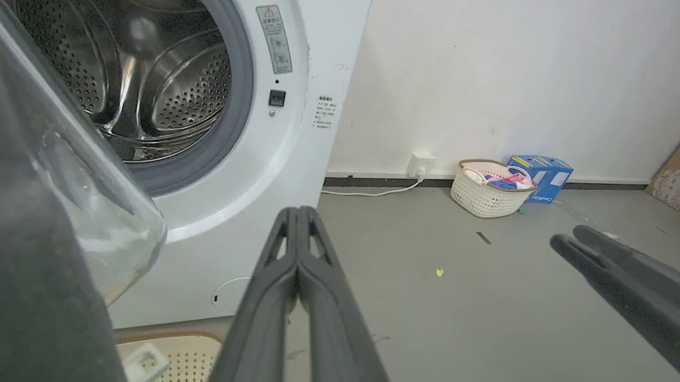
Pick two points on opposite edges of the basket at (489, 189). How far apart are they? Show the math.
Real size ~ 27.9 cm
Edge pixels: (454, 180), (526, 199)
Size in the image = sqrt((526 - 454)**2 + (199 - 180)**2) = 74 px
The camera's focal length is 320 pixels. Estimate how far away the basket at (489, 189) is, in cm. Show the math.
Depth = focal length * real size / size in the image = 320 * 27.9 / 74 = 120.6 cm
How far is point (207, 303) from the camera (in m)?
0.615
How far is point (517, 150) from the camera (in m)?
1.383
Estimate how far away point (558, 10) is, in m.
1.045
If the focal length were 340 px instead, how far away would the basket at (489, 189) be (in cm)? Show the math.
Depth = focal length * real size / size in the image = 340 * 27.9 / 74 = 128.2 cm
